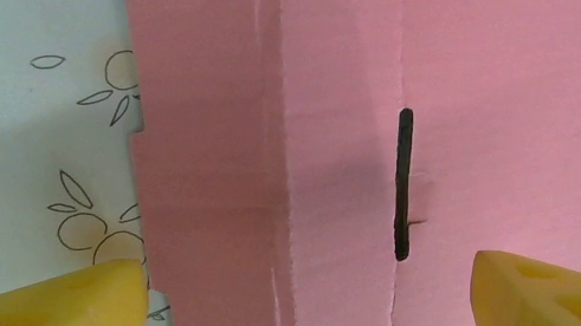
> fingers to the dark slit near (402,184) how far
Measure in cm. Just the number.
3.2
